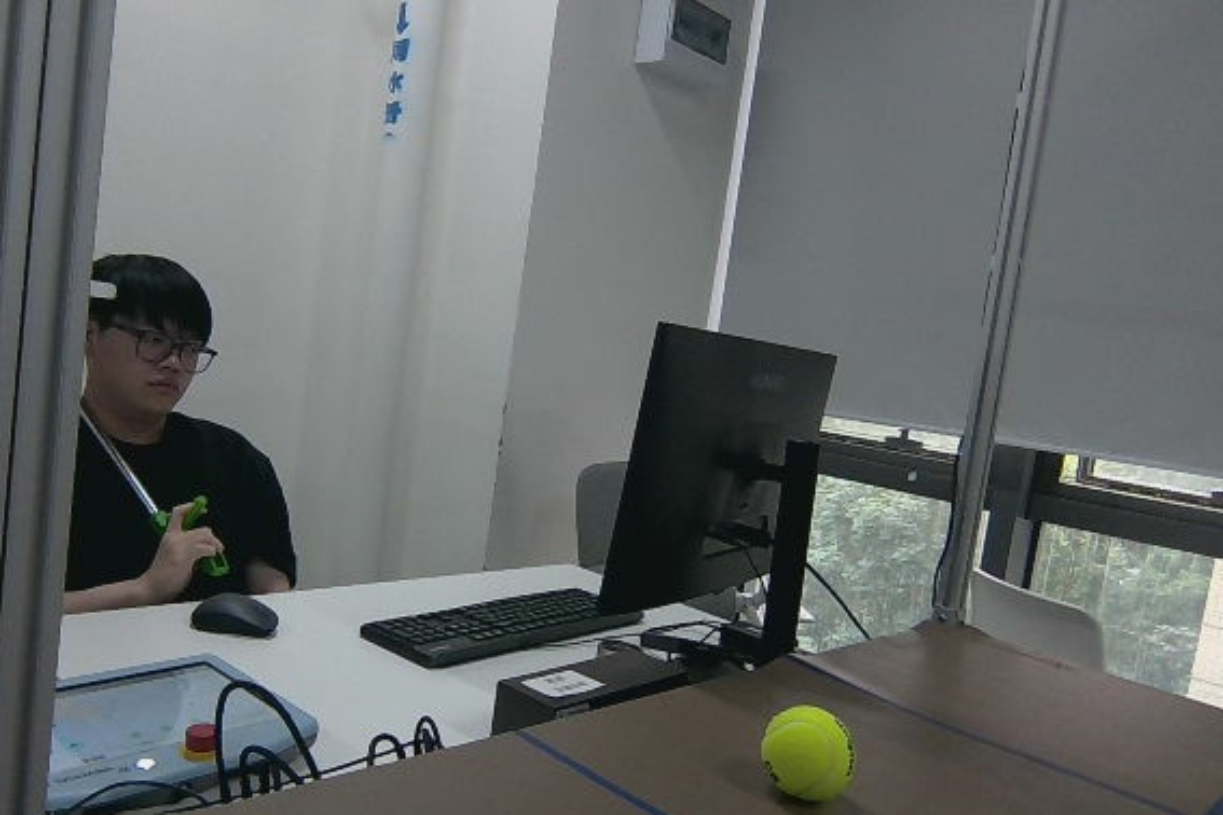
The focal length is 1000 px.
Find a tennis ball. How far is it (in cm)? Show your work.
Pixel: (807, 744)
Opposite edges: (808, 706), (808, 800)
Size in the image = 800 - 706 = 94 px
Real size ≈ 6.8 cm
Depth = focal length · real size / size in the image = 1000 · 6.8 / 94 = 72.3 cm
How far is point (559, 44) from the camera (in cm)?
243.6
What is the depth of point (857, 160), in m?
2.77
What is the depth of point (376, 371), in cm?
270.5
